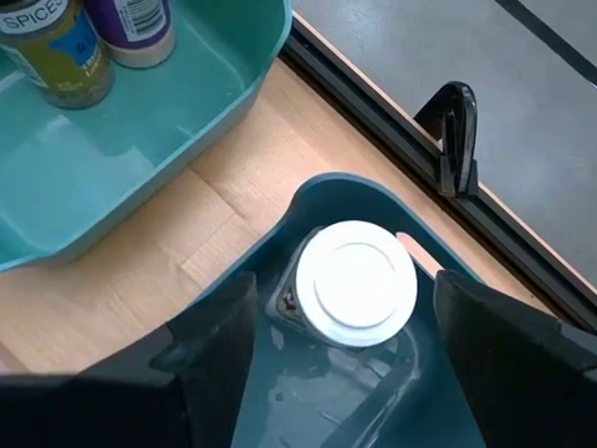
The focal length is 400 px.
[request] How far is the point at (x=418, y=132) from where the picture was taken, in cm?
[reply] Roughly 26.5 cm from the viewpoint.
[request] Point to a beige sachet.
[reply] The camera can't see the beige sachet from here.
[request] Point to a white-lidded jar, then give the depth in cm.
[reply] (x=357, y=280), 14.3 cm
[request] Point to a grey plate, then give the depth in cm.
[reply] This photo doesn't show any grey plate.
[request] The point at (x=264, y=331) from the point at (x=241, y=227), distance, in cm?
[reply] It comes to 6.5 cm.
